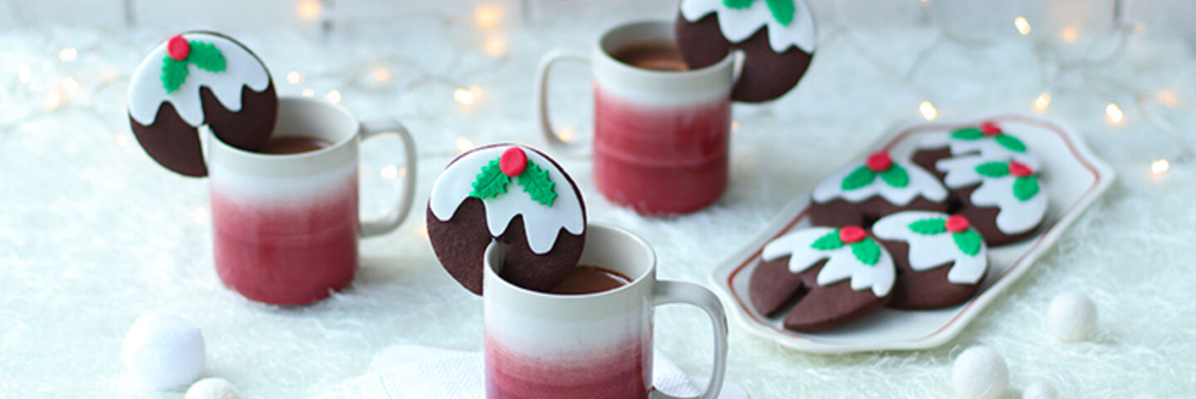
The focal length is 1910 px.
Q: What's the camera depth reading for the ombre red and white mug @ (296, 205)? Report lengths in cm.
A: Around 103.5 centimeters
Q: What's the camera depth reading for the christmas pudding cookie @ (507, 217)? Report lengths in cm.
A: Around 91.2 centimeters
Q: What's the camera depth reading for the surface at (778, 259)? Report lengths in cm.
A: Around 109.0 centimeters
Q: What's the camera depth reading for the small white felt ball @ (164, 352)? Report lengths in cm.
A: Around 98.5 centimeters
